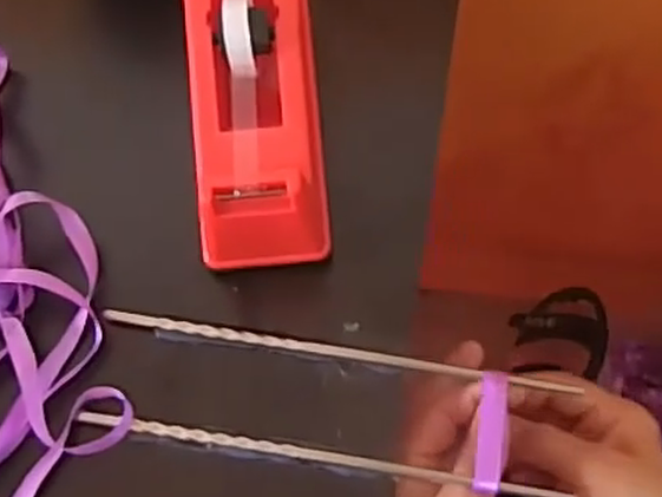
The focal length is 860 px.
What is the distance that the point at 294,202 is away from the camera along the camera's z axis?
1.216 feet

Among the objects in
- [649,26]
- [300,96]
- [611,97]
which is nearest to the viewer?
[300,96]

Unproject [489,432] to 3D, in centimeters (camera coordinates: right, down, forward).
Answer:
(6.9, 8.0, 37.7)

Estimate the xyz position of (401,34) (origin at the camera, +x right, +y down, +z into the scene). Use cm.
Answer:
(4.0, -12.1, 48.7)

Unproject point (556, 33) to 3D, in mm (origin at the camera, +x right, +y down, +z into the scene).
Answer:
(178, -170, 677)

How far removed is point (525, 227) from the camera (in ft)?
3.350

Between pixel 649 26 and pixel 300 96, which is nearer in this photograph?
pixel 300 96

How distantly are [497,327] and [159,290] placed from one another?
66.8 centimetres

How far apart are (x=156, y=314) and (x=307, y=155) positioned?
0.107m

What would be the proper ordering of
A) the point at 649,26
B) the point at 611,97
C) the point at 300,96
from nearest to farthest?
the point at 300,96 < the point at 649,26 < the point at 611,97

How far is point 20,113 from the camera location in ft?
1.622

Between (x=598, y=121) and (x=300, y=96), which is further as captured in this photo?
(x=598, y=121)

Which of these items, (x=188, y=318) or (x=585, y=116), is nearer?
(x=188, y=318)

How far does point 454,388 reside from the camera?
0.405m

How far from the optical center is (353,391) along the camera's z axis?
1.304 feet

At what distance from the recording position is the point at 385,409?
1.303 ft

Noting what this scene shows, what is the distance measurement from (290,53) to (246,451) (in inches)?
7.14

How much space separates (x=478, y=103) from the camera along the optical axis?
0.759m

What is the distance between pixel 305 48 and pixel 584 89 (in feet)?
1.266

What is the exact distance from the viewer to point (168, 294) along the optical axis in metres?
0.423

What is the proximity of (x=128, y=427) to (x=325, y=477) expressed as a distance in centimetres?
9.0

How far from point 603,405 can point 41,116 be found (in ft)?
1.126

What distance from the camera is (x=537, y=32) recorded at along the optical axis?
0.681 meters
